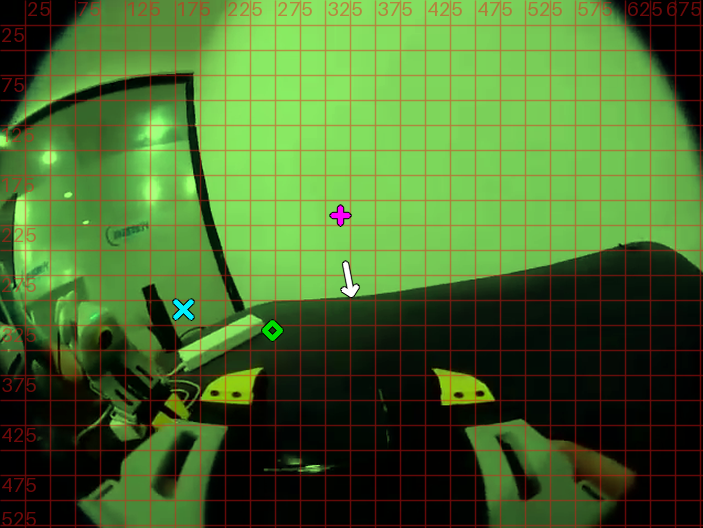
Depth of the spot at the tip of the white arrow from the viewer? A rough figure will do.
~550 millimetres
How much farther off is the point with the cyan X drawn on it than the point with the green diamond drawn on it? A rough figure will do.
~413 millimetres
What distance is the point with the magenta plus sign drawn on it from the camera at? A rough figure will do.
~497 millimetres
